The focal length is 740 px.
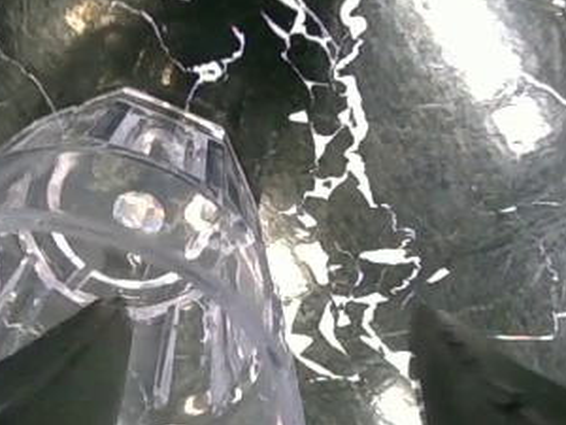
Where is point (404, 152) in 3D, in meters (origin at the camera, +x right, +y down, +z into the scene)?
(0.032, -0.016, 0.193)

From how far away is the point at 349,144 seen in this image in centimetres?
19.2

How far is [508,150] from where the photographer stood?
0.194 metres

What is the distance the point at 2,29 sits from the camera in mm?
177

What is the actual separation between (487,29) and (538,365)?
4.17 inches

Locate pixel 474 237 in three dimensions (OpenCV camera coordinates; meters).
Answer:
(0.053, 0.007, 0.205)

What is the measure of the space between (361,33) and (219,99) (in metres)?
0.039

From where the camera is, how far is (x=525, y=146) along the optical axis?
0.634ft

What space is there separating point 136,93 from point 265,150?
36mm

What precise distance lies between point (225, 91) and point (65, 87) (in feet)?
0.131

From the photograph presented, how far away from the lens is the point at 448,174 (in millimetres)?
196

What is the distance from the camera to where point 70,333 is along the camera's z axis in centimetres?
11.9

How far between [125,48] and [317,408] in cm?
12.4

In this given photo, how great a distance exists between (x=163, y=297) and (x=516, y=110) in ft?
0.357

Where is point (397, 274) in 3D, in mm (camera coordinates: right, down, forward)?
(32, 18, 210)

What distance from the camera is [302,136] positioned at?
19.1 centimetres

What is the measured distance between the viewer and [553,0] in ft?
0.581

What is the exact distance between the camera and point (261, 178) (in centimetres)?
19.6
